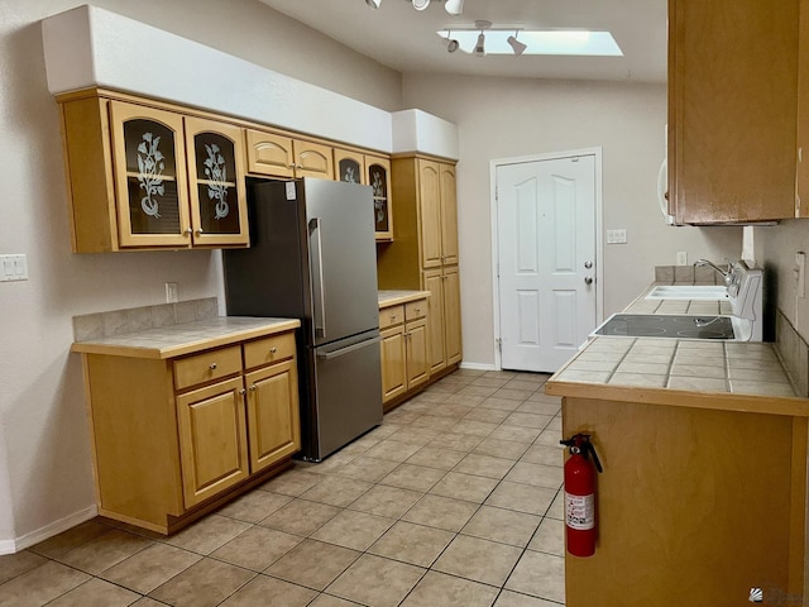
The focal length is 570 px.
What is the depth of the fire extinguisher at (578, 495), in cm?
154.7
